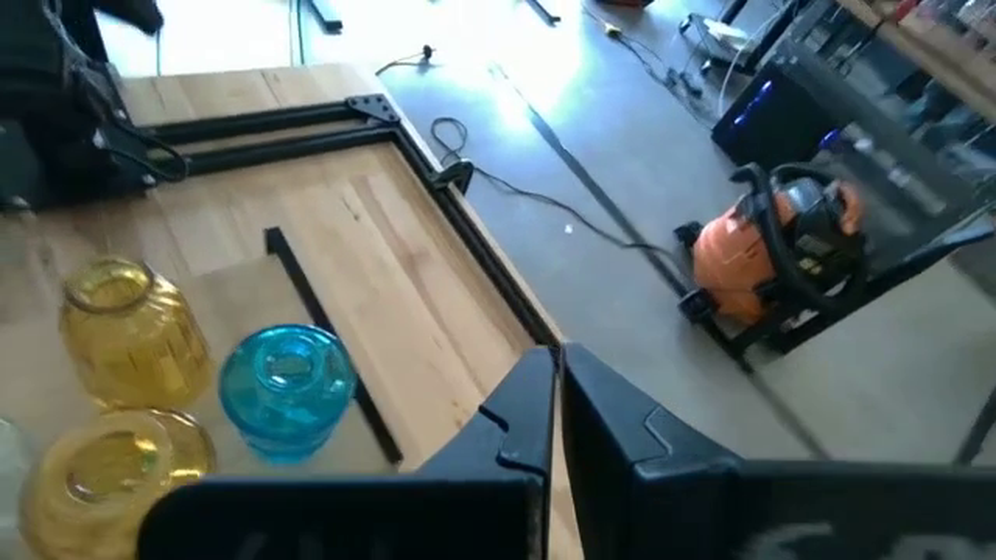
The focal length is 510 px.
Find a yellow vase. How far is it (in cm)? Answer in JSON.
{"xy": [133, 339], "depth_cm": 25.5}
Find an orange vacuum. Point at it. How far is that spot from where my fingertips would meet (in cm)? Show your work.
Where the fingertips would meet: pixel (557, 365), depth ≈ 10.9 cm
Orange vacuum: pixel (775, 251), depth ≈ 164.5 cm
Ahead = object depth − fingertip depth = 164.5 − 10.9 = 153.6 cm
Right of the fingertips ≈ 86.7 cm
Down from the fingertips ≈ -11.2 cm
Total distance = √(ahead² + right² + down²) = √(153.6² + 86.7² + (-11.2)²) = 176.7 cm
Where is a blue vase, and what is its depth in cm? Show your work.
Pixel: (288, 375)
Opposite edges: (242, 341), (331, 430)
Apparent size = √((331 − 242)² + (430 − 341)²) = 126 px
Actual size ≈ 6.8 cm
Distance = focal length × actual size / apparent size = 510 × 6.8 / 126 = 27.5 cm
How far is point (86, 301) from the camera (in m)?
0.24
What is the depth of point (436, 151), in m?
2.04
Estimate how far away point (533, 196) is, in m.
2.07
